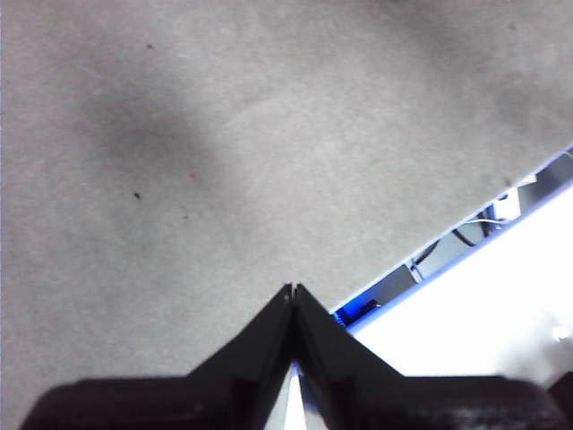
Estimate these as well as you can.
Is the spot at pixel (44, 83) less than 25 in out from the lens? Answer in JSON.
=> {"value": true}
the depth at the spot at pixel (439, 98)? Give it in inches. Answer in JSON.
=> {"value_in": 14.7}
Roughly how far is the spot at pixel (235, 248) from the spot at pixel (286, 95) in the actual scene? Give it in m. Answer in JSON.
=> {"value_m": 0.136}
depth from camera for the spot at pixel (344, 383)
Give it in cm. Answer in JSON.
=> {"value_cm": 6.4}
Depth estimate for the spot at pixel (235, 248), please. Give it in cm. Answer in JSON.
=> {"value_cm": 31.1}
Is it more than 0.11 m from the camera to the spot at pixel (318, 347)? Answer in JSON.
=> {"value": false}
